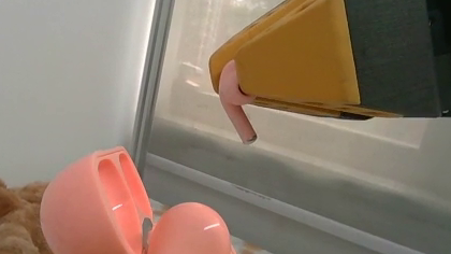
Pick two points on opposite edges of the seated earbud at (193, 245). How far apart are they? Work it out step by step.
True span ≈ 1.4 cm
Opposite edges: (148, 245), (230, 245)
Span in the image = 230 - 148 = 82 px
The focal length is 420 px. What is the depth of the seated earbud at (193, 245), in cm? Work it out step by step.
Depth = focal length · true span / span in the image = 420 · 1.4 / 82 = 7.2 cm
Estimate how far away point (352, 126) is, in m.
0.799
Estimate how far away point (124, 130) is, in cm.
99.8
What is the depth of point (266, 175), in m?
0.901
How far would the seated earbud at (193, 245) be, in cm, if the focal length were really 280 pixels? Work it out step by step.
Depth = focal length · true span / span in the image = 280 · 1.4 / 82 = 4.8 cm
